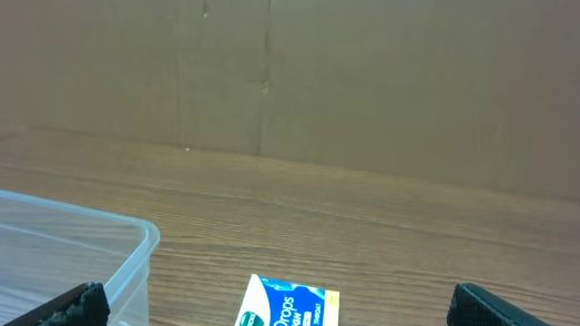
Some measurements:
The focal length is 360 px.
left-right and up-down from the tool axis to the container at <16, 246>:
left: 22.7 cm; down: 11.9 cm
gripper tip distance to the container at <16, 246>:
31.6 cm
